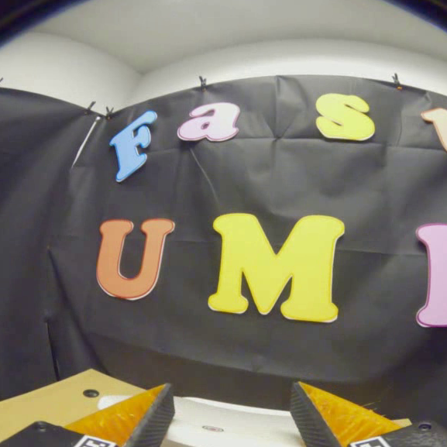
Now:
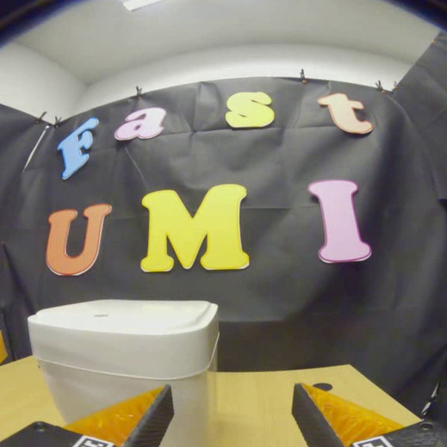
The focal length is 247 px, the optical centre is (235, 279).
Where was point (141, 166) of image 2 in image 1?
[211, 177]
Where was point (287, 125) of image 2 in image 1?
[390, 141]
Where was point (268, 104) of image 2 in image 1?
[366, 113]
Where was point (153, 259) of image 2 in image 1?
[224, 298]
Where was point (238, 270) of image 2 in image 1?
[324, 324]
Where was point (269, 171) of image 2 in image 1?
[370, 201]
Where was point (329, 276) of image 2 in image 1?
[422, 339]
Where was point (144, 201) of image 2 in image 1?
[216, 223]
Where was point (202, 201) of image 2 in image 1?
[289, 235]
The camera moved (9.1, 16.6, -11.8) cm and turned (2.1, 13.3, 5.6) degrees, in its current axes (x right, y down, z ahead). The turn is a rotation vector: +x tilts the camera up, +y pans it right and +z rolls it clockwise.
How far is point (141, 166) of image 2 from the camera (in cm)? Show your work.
In image 1: (211, 177)
Lens distortion: too large to triangulate
Estimated depth: about 79.1 cm
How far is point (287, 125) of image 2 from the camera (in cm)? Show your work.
In image 1: (390, 141)
Lens distortion: too large to triangulate
Estimated depth: about 74.4 cm
